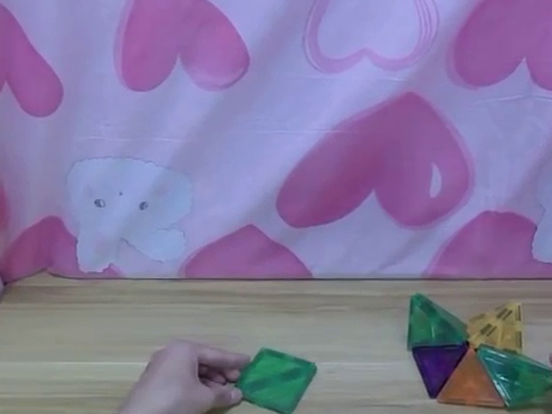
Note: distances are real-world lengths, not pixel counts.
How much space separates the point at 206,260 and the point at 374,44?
387 millimetres

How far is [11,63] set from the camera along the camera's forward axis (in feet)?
2.105

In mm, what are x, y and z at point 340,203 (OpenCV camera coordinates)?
(84, -5, 718)

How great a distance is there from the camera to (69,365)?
65.9 cm

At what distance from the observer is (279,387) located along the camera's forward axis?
626mm

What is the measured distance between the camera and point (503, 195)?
68.2cm

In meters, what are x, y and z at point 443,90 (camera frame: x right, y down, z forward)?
(0.192, -0.148, 0.622)

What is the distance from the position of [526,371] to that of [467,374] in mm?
63

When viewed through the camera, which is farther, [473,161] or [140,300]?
[140,300]

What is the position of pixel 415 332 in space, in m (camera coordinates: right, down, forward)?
(0.168, 0.167, 0.660)

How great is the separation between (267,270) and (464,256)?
0.270 m

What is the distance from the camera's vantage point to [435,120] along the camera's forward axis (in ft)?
2.098

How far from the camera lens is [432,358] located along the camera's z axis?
2.031ft

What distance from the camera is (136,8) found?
0.599 metres

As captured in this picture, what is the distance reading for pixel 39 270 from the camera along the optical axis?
82.5cm

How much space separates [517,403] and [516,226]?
0.820 feet

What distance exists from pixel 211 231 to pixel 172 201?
68 mm

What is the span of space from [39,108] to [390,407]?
0.538 metres

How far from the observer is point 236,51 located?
0.605 m
